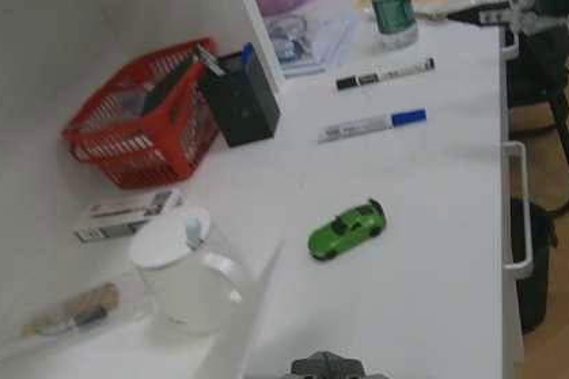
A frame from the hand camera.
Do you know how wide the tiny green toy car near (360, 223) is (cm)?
Close to 3.6 cm.

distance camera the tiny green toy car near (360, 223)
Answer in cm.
Depth: 52.6 cm.

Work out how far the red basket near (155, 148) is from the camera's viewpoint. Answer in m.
0.701 m from the camera.

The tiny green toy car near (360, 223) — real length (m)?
It's 0.083 m long.

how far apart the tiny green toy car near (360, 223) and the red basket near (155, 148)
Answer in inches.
I'd say 12.6 in.

